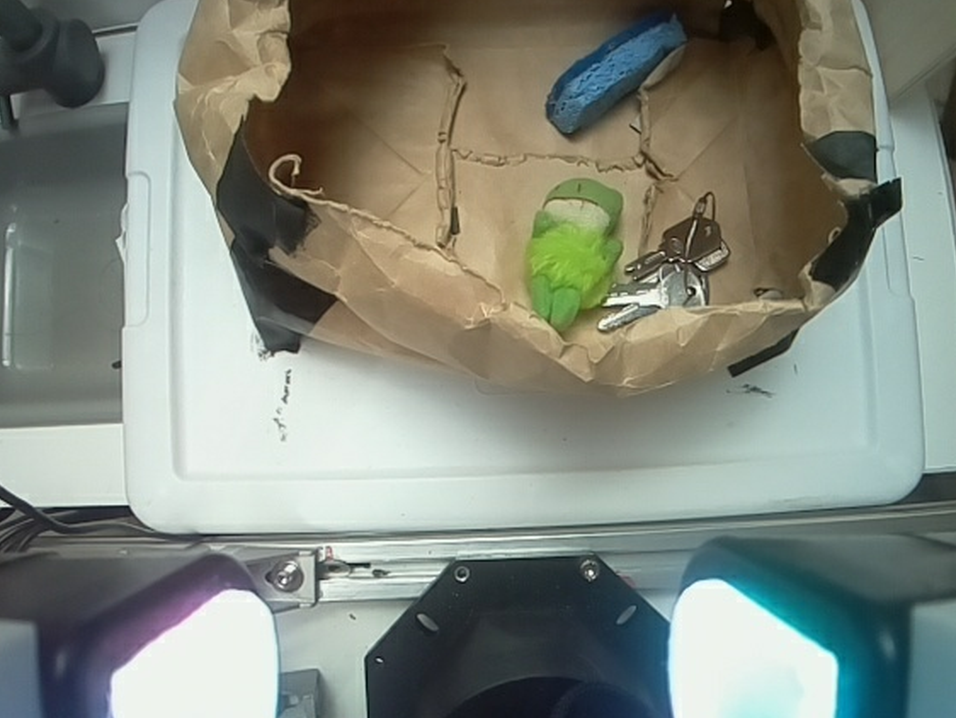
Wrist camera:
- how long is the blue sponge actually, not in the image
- 7.8 cm.
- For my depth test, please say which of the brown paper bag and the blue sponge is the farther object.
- The blue sponge.
